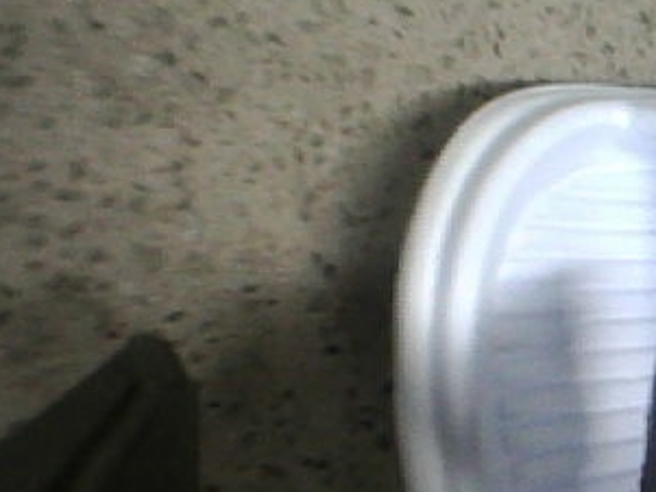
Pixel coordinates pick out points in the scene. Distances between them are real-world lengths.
Pixel [550, 408] and pixel [107, 434] sit about 0.061 meters from each other.
The extra depth of pixel [219, 190] over pixel [107, 434] is 0.046 meters.
Measured from the camera, pixel [151, 434] is 0.103 meters away.
Of pixel [397, 51] and pixel [521, 153], the one with the larger depth is pixel [397, 51].
From the lens, pixel [550, 408] is about 0.135 meters away.
